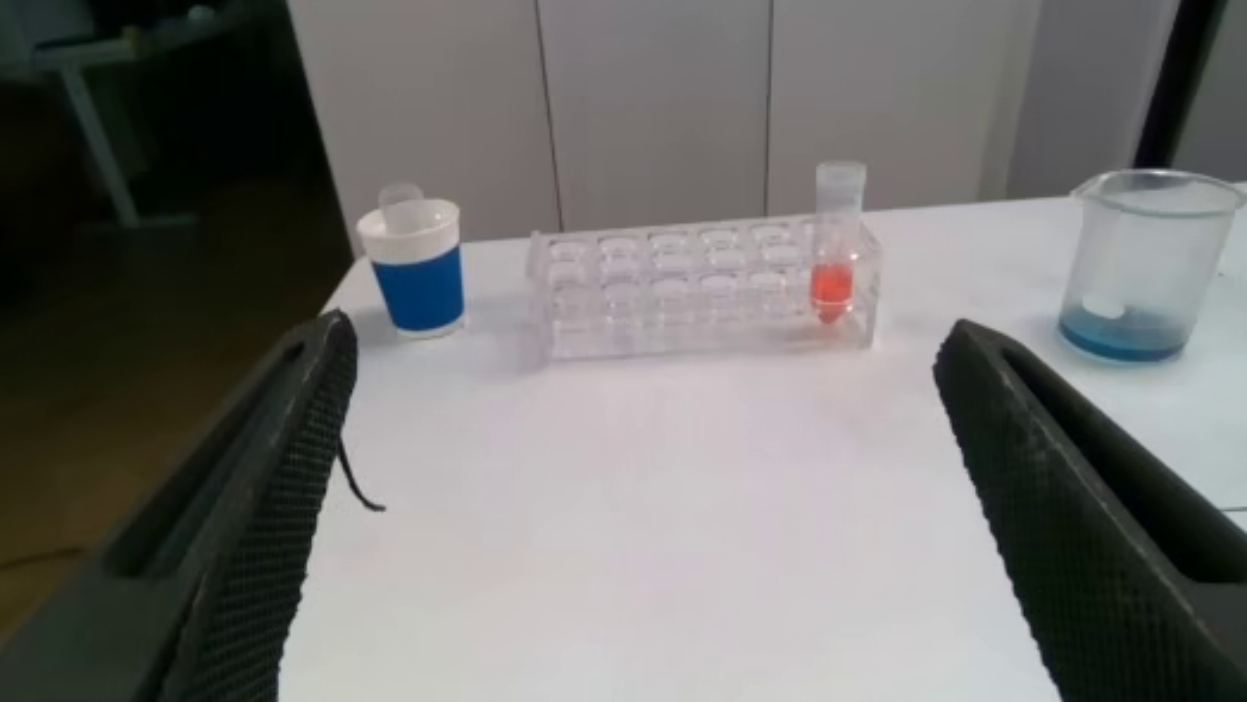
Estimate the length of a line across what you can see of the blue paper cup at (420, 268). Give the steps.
True size ≈ 6.2 cm
Edge pixels: (377, 271), (460, 267)
Size in pixels = √((460 − 377)² + (271 − 267)²) = 83 px
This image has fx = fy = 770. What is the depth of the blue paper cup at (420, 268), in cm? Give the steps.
Distance = focal length × true size / size in pixels = 770 × 6.2 / 83 = 57.5 cm
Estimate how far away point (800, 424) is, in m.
0.47
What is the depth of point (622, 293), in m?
0.53
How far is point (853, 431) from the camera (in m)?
0.46
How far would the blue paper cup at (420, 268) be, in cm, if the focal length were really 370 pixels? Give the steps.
Distance = focal length × true size / size in pixels = 370 × 6.2 / 83 = 27.6 cm
